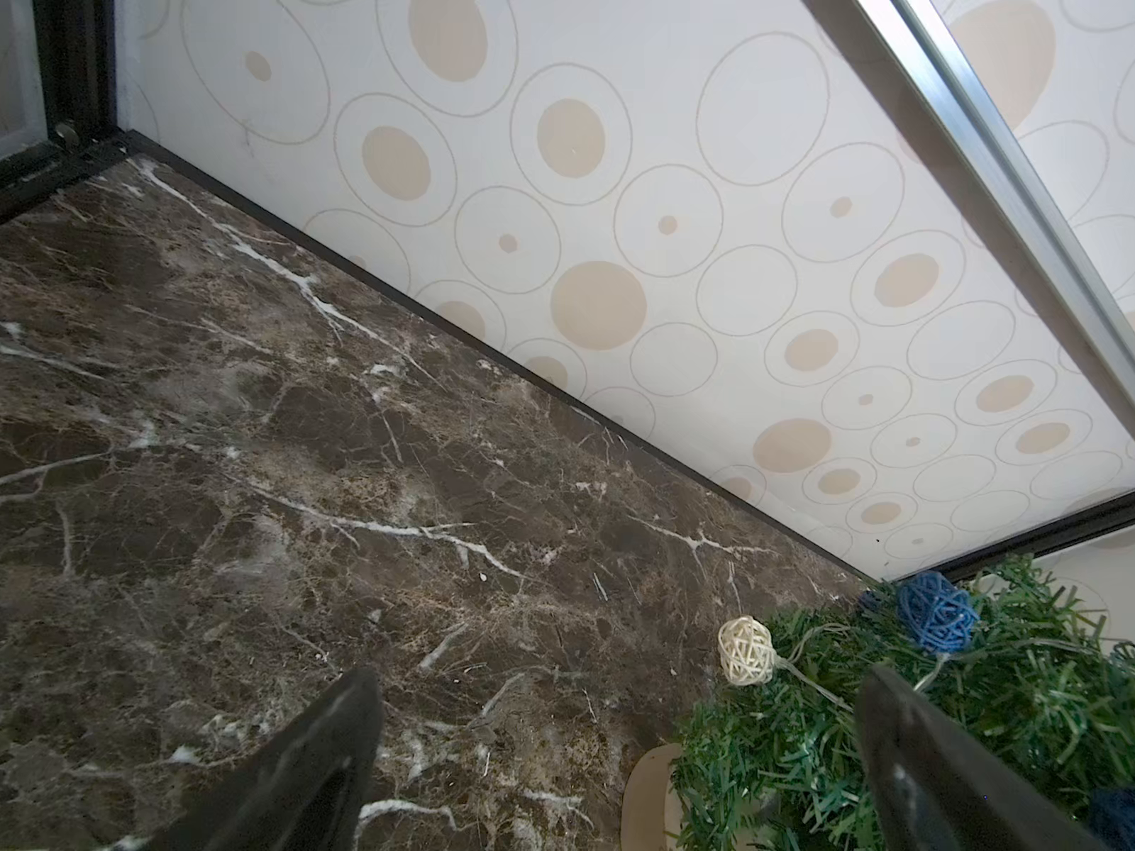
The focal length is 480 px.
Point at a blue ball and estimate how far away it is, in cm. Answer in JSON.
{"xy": [945, 613], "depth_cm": 21.0}
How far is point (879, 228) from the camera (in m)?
0.45
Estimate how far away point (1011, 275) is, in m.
0.47
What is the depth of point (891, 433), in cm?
63.7
